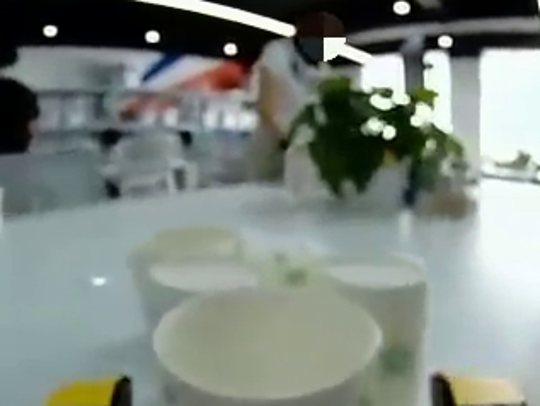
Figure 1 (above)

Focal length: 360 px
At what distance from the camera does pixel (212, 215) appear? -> approx. 748 mm
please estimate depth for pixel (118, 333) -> approx. 261 mm
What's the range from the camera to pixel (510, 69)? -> approx. 4183 mm
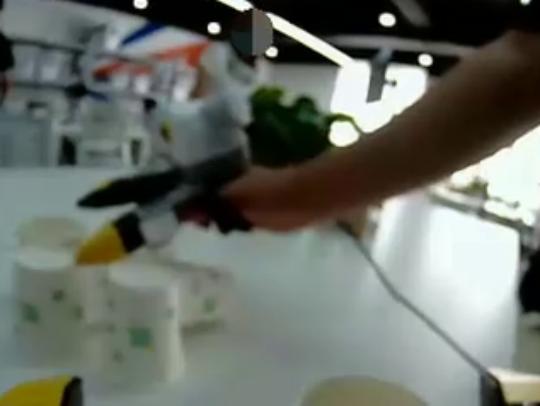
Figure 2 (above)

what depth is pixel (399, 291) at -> approx. 535 mm
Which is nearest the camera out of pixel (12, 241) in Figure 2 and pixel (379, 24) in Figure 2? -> pixel (12, 241) in Figure 2
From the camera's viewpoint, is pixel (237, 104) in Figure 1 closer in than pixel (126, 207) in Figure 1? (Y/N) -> N
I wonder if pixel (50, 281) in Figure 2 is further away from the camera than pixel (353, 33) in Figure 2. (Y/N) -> N
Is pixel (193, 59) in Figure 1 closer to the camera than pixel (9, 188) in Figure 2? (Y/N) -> N
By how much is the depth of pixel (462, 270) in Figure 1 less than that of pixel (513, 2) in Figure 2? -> 2314 mm
